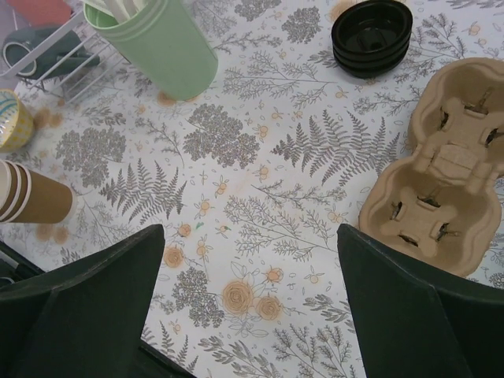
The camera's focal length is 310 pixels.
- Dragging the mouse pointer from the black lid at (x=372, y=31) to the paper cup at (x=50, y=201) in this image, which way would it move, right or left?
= left
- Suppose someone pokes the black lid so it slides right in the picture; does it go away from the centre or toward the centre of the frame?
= away from the centre
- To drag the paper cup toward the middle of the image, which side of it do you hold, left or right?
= right
